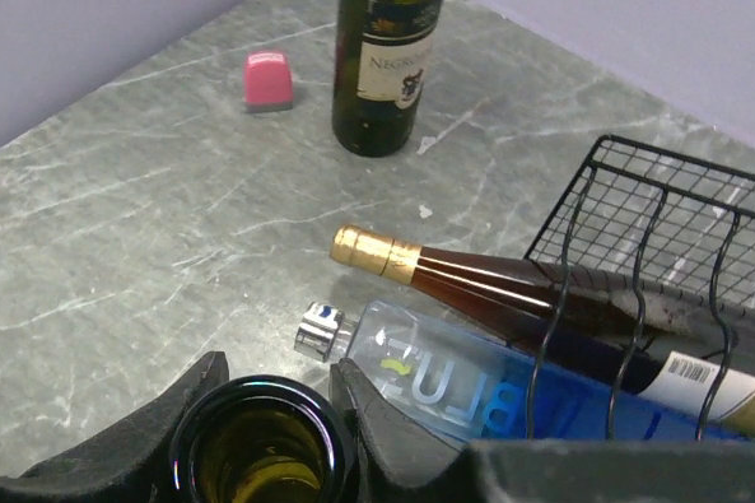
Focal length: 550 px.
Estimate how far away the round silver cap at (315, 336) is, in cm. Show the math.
Physical size ~ 3.4 cm
Edges: (308, 355), (328, 304)
Size in pixels = sqrt((328 - 308)**2 + (355 - 304)**2) = 55 px
Distance = focal length * physical size / size in pixels = 550 * 3.4 / 55 = 34.0 cm
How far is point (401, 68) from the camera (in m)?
0.409
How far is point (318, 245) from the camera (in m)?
0.448
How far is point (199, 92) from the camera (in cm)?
53.3
